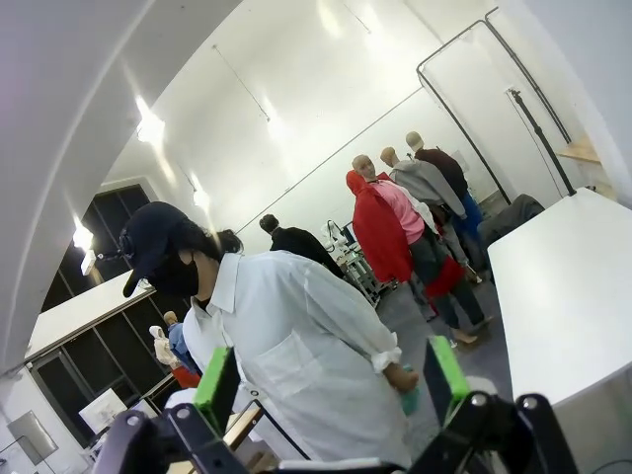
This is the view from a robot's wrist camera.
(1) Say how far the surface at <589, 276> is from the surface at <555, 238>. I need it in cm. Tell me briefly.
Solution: Estimated: 37 cm.
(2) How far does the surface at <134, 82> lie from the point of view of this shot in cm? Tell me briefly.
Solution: 160 cm.
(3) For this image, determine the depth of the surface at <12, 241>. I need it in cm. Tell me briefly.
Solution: 169 cm from the camera.
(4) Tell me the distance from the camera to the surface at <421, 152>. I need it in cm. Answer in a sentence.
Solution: It's roughly 323 cm from the lens.
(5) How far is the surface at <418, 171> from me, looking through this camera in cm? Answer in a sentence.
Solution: The surface at <418, 171> sits about 308 cm away.
